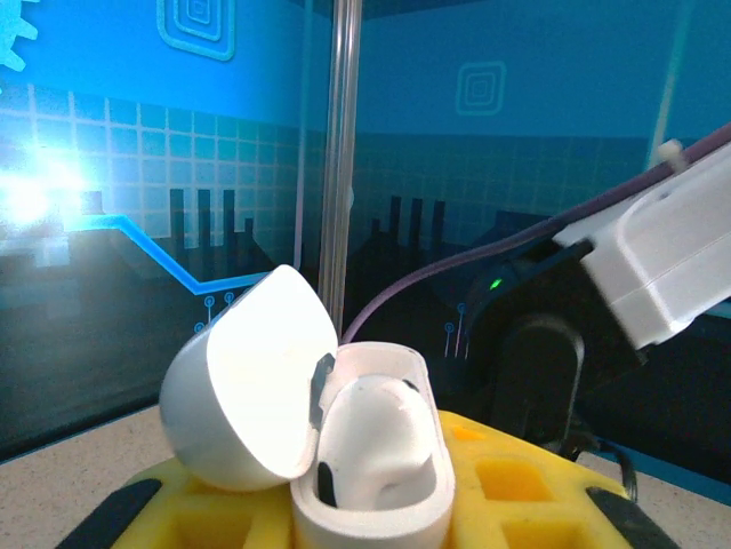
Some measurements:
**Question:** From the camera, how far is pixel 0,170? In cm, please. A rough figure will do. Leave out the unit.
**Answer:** 46

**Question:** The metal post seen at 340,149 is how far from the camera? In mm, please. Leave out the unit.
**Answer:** 814

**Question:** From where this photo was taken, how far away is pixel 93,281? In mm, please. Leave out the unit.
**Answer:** 547

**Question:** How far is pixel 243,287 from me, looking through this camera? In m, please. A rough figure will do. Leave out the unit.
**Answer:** 0.74

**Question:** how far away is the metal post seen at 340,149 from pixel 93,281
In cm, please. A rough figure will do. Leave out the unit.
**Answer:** 46

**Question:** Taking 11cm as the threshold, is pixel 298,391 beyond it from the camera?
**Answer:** No

